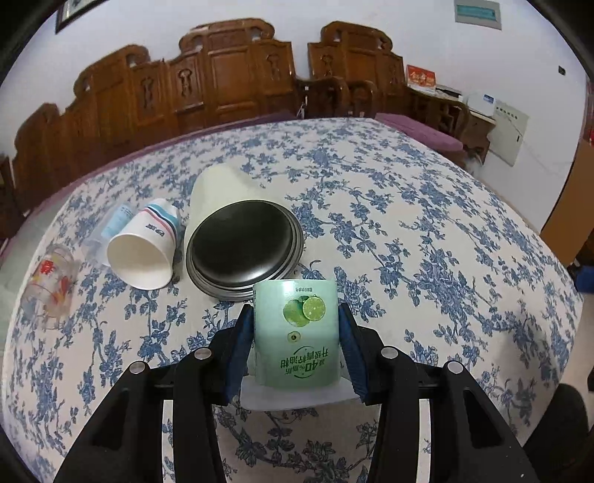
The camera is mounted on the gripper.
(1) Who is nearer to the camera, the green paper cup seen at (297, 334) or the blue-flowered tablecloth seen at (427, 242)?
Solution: The green paper cup
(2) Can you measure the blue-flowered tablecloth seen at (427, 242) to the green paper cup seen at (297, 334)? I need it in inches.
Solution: 8.4 in
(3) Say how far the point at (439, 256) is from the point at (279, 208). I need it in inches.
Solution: 7.4 in
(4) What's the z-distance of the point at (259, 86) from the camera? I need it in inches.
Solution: 39.0 in
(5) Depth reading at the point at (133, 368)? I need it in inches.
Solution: 2.4 in
